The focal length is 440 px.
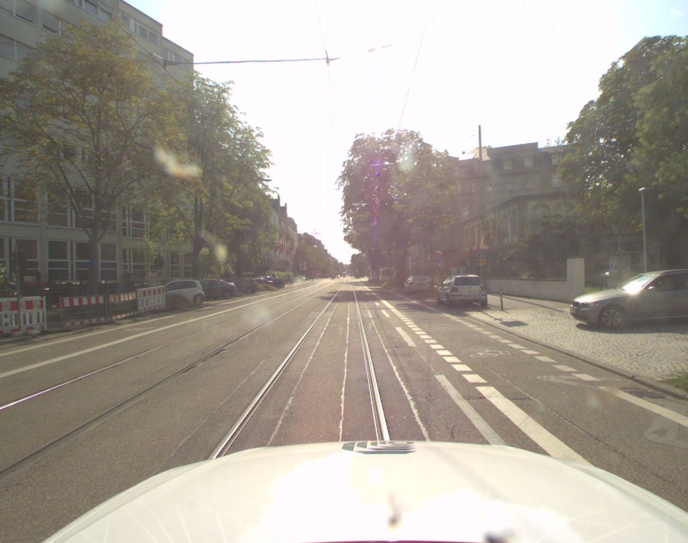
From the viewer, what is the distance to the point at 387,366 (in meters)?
7.16

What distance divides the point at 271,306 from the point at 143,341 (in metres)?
10.5

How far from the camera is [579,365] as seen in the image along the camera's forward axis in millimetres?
7205

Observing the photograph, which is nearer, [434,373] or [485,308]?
[434,373]

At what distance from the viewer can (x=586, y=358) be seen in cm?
779

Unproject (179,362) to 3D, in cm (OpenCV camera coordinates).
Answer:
(-283, 157, 786)

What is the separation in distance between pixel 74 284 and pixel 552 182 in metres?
58.7

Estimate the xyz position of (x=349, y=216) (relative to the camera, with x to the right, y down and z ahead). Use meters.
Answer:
(0.84, -5.87, 47.88)

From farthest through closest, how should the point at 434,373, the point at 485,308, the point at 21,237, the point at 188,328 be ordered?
the point at 21,237 > the point at 485,308 > the point at 188,328 > the point at 434,373

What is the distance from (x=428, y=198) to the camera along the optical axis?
27863 mm

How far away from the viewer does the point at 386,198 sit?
40.6 meters

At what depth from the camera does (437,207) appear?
25268 mm

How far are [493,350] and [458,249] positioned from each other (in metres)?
61.2

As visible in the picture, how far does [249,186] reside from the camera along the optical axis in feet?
112

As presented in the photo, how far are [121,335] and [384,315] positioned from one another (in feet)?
26.7

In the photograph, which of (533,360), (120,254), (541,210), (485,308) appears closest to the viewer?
(533,360)

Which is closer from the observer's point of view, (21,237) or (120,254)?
(21,237)

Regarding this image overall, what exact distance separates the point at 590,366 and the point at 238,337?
25.4 ft

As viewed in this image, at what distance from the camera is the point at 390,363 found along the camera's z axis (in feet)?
23.8

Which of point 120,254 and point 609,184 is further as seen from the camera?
point 120,254

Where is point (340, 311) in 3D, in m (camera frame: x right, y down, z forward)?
(-0.08, 1.59, 17.69)

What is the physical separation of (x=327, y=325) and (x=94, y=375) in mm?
6761

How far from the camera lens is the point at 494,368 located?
6822 mm
